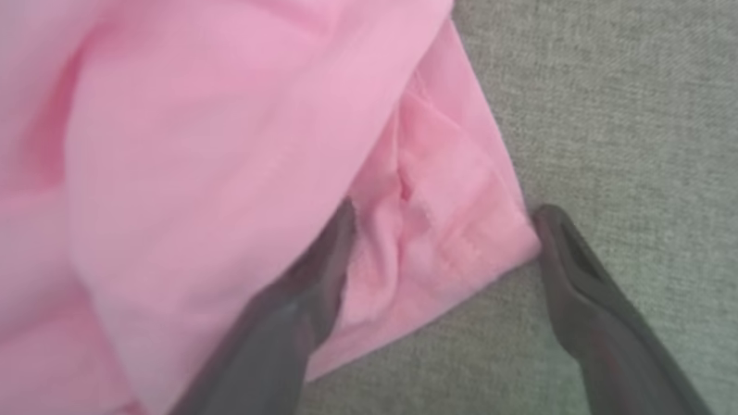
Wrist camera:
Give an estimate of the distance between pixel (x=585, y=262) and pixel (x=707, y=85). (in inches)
2.2 inches
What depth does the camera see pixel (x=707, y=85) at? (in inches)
3.8 inches
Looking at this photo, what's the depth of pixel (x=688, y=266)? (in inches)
3.6 inches
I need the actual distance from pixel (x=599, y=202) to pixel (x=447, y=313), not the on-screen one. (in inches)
1.6 inches
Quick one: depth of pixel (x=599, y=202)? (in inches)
3.7 inches
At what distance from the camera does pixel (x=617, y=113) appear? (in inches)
3.8 inches
